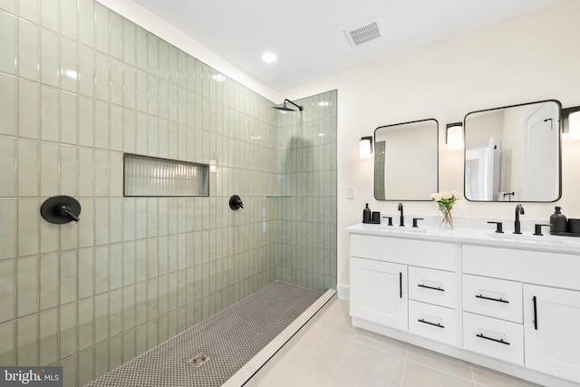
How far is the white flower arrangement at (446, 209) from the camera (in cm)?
192.2
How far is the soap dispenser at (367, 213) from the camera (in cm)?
232.0
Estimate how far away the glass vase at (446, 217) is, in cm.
196.7
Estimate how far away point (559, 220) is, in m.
1.572
